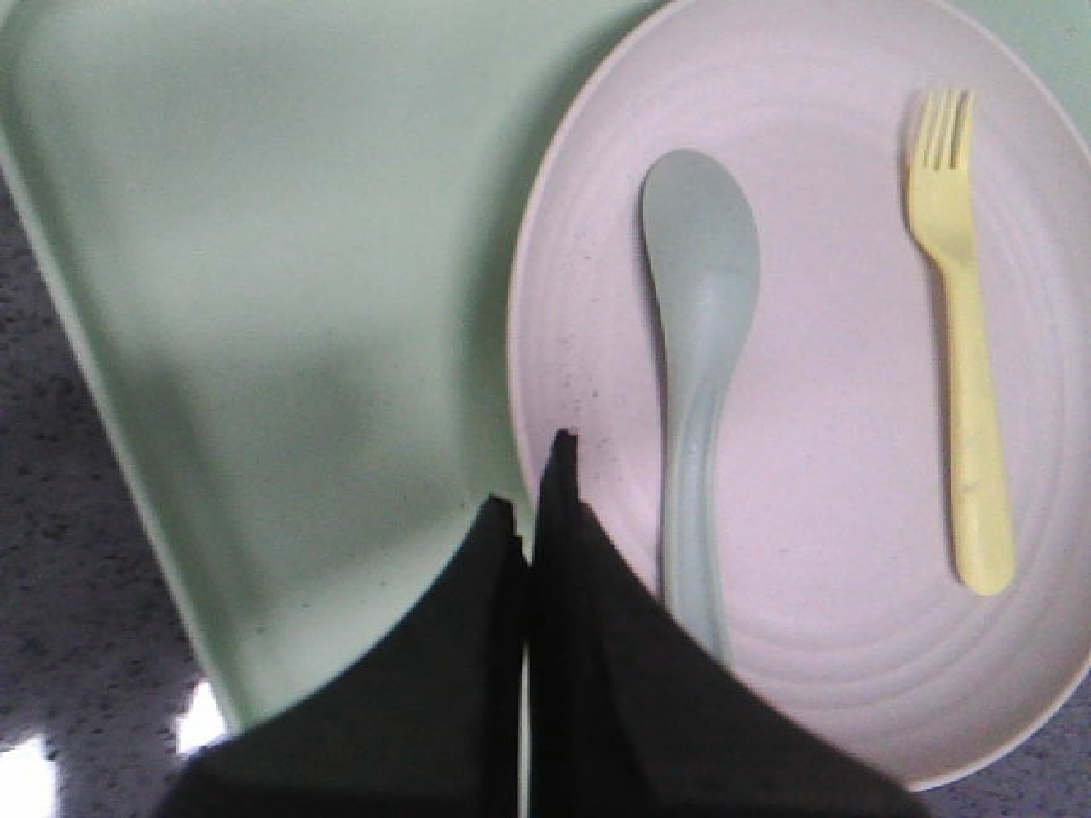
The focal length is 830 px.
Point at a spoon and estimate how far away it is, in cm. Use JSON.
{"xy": [698, 341], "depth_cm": 23.3}
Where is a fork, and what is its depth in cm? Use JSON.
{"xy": [962, 411], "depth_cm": 27.0}
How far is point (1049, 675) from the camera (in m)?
0.252
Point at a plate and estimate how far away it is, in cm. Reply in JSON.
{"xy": [819, 258], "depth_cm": 26.5}
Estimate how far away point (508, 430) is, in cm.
22.1
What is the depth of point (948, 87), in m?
0.274
